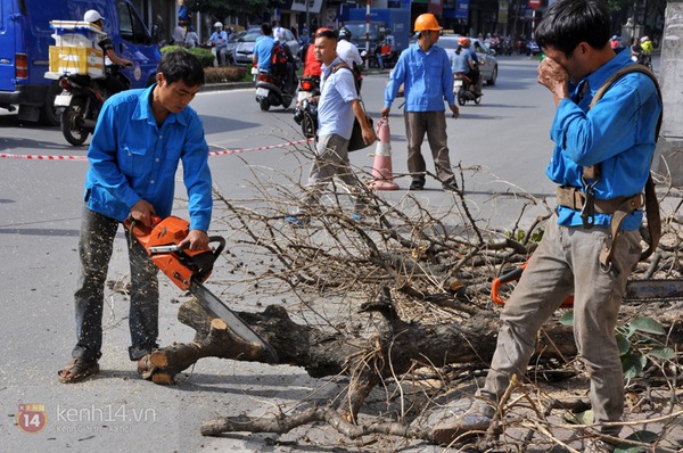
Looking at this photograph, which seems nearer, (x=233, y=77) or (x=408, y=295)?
(x=408, y=295)

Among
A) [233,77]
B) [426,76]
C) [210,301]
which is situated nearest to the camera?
[210,301]

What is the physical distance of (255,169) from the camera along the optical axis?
11.2 meters

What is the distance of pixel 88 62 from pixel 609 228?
34.7 feet

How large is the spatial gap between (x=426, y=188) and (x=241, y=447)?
284 inches

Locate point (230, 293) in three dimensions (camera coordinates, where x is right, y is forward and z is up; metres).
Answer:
(-0.75, 6.33, -0.45)

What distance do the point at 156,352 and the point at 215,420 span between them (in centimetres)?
60

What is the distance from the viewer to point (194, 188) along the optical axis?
187 inches

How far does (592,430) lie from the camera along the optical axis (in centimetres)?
372

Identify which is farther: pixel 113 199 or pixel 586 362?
pixel 113 199

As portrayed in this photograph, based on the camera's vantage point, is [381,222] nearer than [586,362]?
No

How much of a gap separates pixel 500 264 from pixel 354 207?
39.3 inches

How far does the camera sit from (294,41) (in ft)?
90.6

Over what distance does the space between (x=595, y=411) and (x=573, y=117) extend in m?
1.16

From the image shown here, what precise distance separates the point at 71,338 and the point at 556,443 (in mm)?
2922

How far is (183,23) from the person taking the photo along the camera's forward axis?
33875 mm

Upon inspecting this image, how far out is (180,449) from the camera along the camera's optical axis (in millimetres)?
4070

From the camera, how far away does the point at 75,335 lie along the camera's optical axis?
5.46m

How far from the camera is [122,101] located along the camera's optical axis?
4.70 m

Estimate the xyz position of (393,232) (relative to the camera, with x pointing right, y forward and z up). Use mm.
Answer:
(307, 5574, -37)

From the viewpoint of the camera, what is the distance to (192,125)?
15.9ft

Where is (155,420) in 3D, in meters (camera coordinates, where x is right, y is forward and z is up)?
(-0.86, 4.34, -0.89)

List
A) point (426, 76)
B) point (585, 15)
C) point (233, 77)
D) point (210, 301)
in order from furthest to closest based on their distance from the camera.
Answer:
point (233, 77)
point (426, 76)
point (210, 301)
point (585, 15)
